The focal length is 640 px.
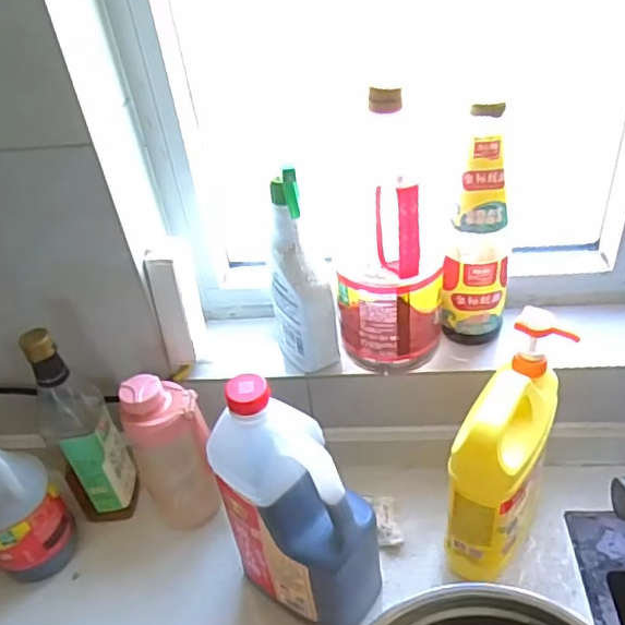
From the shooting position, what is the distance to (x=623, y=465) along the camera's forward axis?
756mm

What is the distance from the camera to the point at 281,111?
73.8 centimetres

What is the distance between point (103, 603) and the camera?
27.12 inches

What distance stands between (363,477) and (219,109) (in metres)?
0.459

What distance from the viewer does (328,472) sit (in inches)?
20.87

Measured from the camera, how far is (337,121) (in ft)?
2.482

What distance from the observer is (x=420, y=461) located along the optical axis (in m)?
0.781

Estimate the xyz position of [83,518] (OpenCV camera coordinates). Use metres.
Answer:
(-0.270, 0.243, 0.752)

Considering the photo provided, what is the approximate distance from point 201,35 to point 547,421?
1.705 feet

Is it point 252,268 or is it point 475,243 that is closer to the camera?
point 475,243

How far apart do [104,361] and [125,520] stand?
0.653ft

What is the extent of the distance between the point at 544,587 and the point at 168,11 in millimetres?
706

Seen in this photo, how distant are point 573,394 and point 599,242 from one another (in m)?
0.212

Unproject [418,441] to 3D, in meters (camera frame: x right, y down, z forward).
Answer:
(0.130, 0.158, 0.780)

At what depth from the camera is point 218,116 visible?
71.8cm

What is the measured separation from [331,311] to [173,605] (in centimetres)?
35.4

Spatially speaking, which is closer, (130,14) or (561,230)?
(130,14)

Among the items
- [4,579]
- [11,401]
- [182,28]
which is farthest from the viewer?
[11,401]

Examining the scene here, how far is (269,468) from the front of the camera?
1.737 feet

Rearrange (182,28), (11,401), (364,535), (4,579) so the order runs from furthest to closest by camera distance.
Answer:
(11,401) > (4,579) > (182,28) > (364,535)

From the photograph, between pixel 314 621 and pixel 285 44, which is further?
pixel 285 44

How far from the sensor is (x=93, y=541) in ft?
2.453

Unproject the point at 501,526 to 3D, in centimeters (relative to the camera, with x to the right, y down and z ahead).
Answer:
(17.4, 19.8, 58.6)
